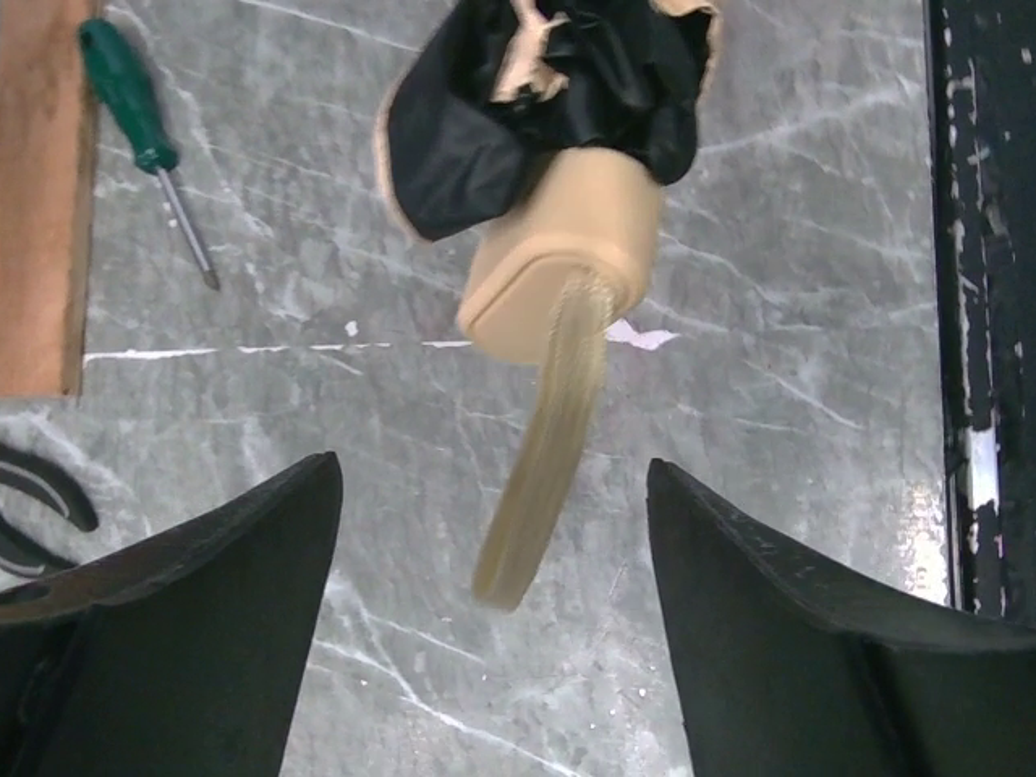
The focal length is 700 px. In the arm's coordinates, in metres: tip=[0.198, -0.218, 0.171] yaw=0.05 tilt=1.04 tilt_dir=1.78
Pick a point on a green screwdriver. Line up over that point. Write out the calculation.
Green screwdriver: pixel (120, 80)
Where the gripper would land: (604, 481)
Error right in the picture ≈ -0.245 m
Error up in the picture ≈ 0.203 m
Picture right, in the arm's axes = (cos(yaw), sin(yaw)) = (cos(0.05), sin(0.05)) = (0.999, 0.050)
Picture up, in the arm's axes = (-sin(yaw), cos(yaw)) = (-0.050, 0.999)
Move = error right × picture right + error up × picture up = -0.245 × (0.999, 0.050) + 0.203 × (-0.050, 0.999) = (-0.255, 0.191) m
Goal = tip + move = (0.198, -0.218) + (-0.255, 0.191) = (-0.057, -0.027) m
Length of the move = √((-0.255)² + 0.191²) = 0.319 m
Already lined up (within 0.02 m)? 0.319 ≥ 0.02, so no
